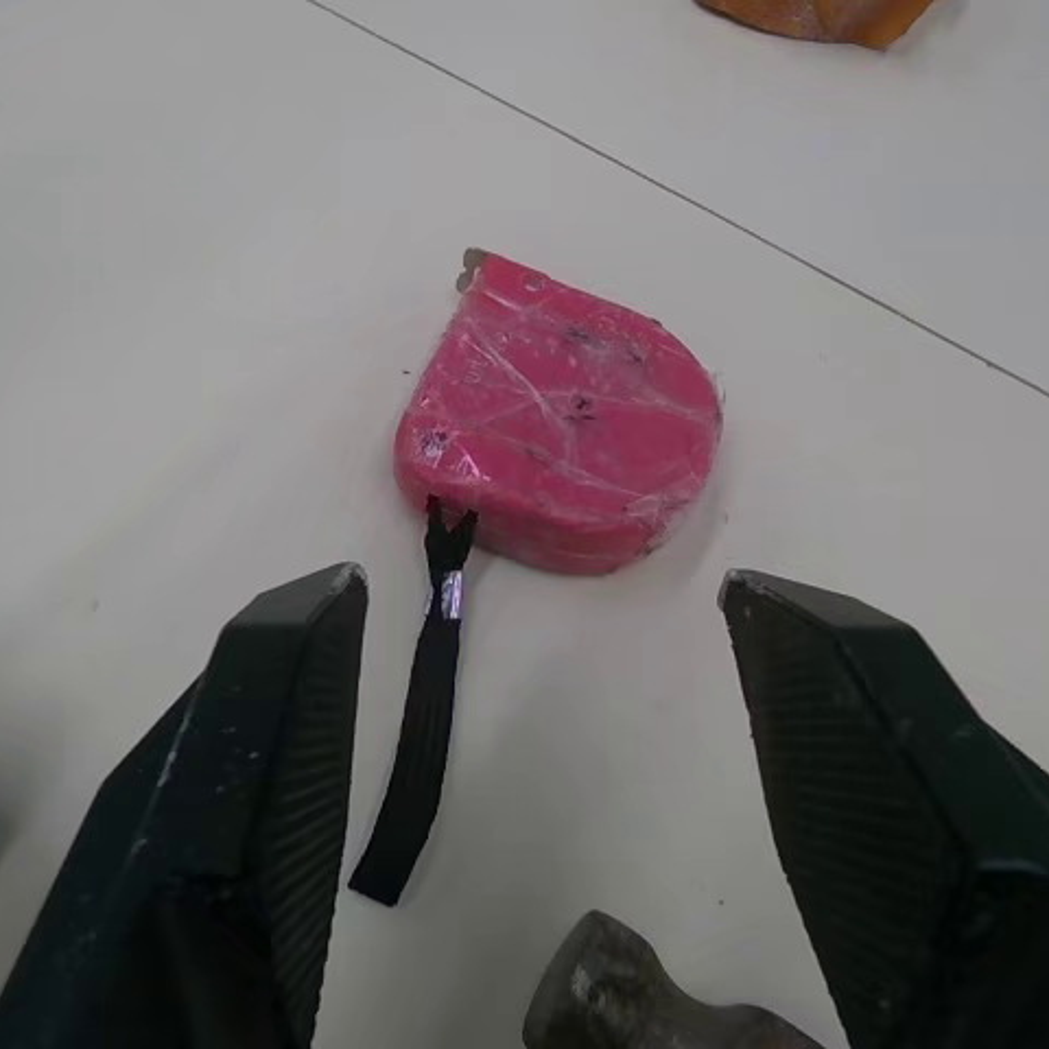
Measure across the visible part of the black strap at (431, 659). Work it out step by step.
Real span ≈ 6.6 cm
Endpoints: (382, 902), (461, 518)
Span in pixels = √((461 - 382)² + (902 - 518)²) = 392 px
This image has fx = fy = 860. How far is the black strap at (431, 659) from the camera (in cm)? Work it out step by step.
Distance = focal length · real span / span in pixels = 860 · 6.6 / 392 = 14.5 cm
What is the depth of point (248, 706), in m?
0.068
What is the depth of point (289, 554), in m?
0.154
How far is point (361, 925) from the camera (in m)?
0.123
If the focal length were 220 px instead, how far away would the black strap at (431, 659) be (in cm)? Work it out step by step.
Distance = focal length · real span / span in pixels = 220 · 6.6 / 392 = 3.7 cm
